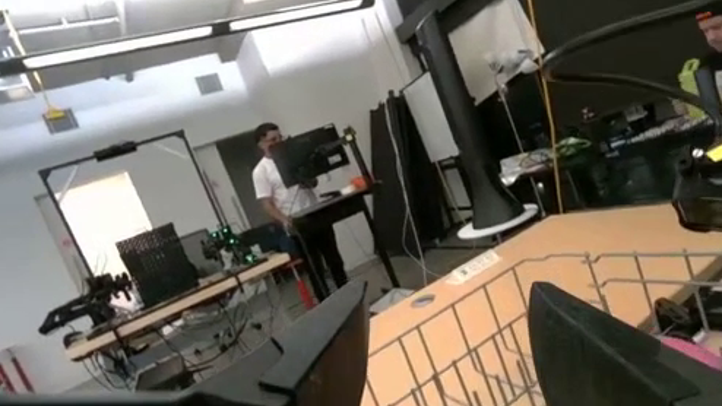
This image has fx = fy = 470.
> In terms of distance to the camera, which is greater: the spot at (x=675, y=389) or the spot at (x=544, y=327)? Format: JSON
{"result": "spot at (x=544, y=327)"}
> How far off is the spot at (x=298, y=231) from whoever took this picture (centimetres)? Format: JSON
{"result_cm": 321}
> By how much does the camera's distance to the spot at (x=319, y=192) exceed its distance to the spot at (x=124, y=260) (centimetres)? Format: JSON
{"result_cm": 53}
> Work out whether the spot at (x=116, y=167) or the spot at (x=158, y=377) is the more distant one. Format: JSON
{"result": "spot at (x=116, y=167)"}
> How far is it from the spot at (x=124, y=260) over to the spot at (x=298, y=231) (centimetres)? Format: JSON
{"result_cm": 102}
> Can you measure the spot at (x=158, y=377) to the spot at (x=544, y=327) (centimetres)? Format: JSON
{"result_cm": 289}
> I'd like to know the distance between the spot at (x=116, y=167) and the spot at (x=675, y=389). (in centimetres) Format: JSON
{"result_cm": 387}
